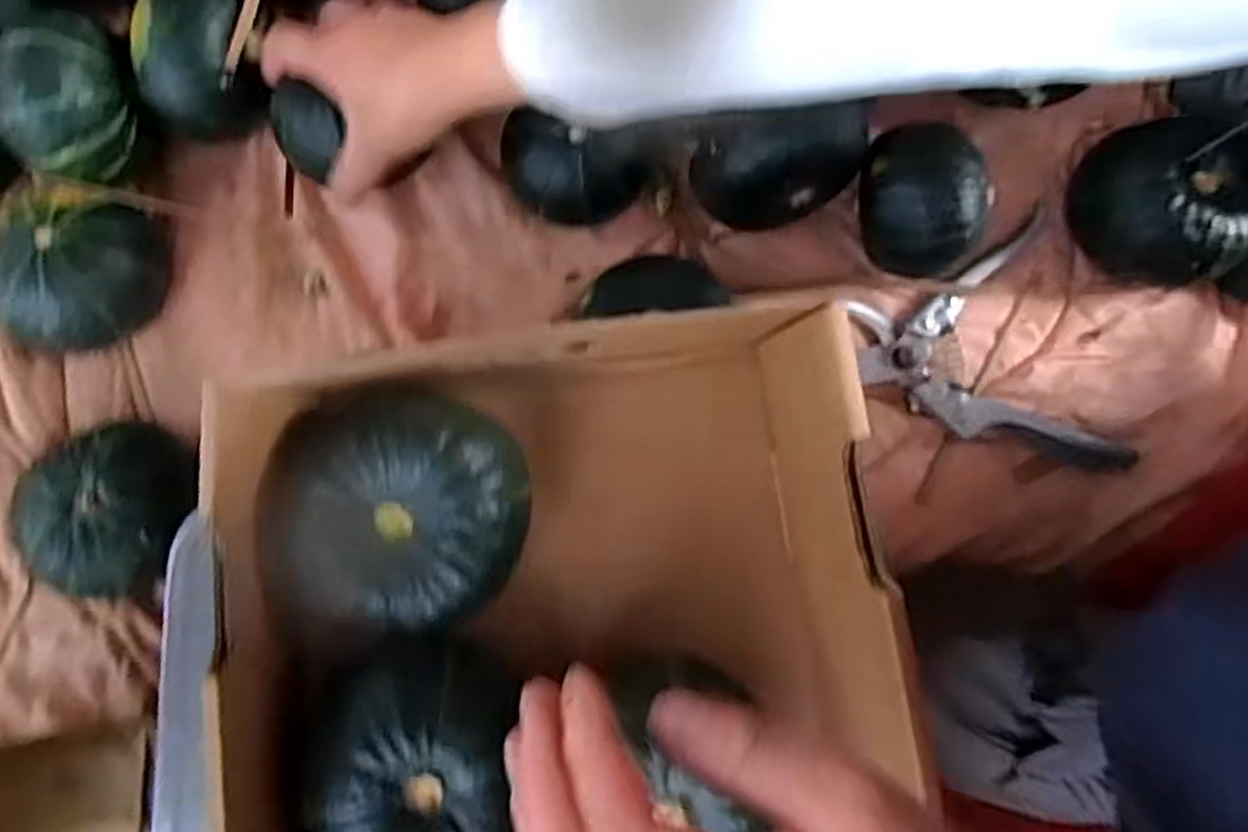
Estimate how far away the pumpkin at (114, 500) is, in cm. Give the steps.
Opposite edges: (8, 507), (193, 507)
True size ≈ 10.1 cm
Size in pixels = 193 − 8 = 185 px
Focal length ≈ 830 px
Distance from the camera = focal length × true size / size in pixels = 830 × 10.1 / 185 = 45.3 cm
